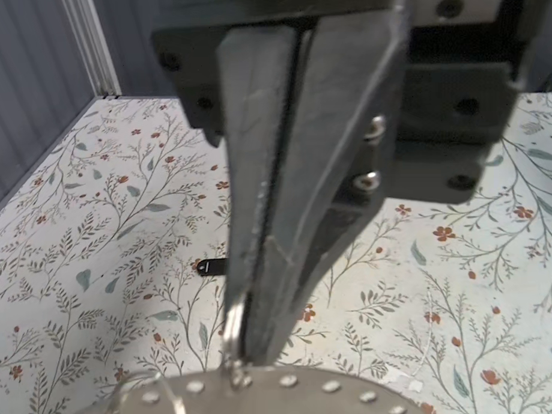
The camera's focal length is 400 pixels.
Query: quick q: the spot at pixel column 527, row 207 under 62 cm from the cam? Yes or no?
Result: yes
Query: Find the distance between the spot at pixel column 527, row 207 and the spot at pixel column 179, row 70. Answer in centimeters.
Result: 44.1 cm
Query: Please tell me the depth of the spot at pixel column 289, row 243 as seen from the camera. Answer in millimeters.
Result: 97 mm
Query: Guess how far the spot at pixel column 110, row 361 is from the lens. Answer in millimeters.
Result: 354 mm
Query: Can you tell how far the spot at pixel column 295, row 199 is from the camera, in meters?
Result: 0.099 m
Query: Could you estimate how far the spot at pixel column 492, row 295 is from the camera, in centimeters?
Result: 40.5 cm
